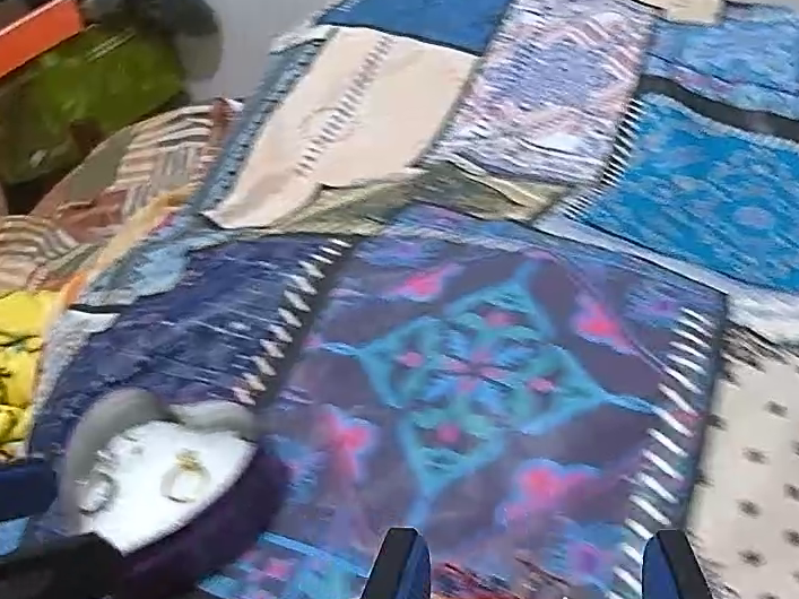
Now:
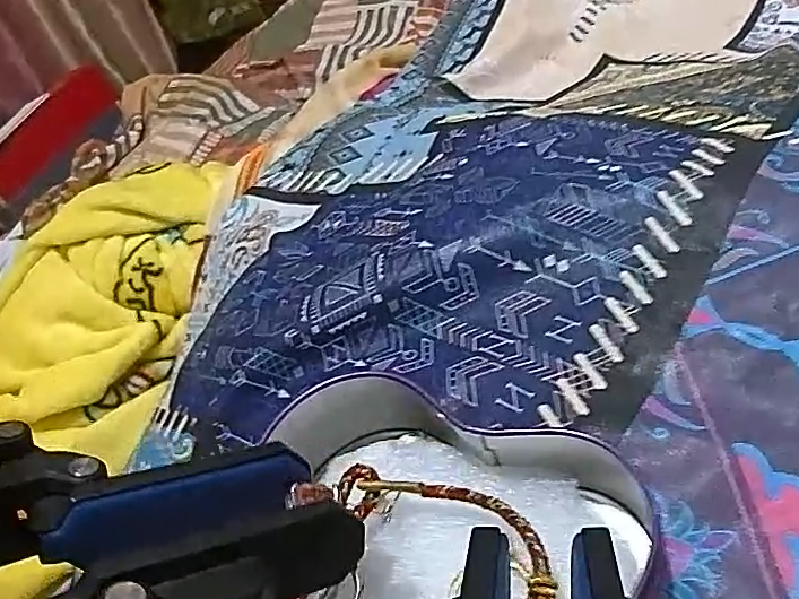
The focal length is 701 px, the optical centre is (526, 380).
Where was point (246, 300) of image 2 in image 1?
[71, 374]
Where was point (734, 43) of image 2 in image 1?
[414, 162]
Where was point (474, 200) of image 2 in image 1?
[200, 296]
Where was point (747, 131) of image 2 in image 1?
[363, 231]
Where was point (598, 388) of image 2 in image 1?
[258, 389]
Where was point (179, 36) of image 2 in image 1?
[5, 177]
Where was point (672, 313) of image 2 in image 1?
[300, 343]
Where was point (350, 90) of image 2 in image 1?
[143, 227]
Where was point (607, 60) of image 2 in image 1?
[322, 188]
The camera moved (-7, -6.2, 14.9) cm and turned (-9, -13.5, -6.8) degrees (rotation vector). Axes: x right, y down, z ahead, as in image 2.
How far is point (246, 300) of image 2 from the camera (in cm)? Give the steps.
Same point in image 1: (71, 374)
Lens distortion: too large to triangulate
Estimated depth ≈ 28.0 cm
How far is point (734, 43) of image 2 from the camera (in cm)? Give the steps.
Same point in image 1: (414, 162)
Lens distortion: too large to triangulate
Estimated depth ≈ 41.8 cm
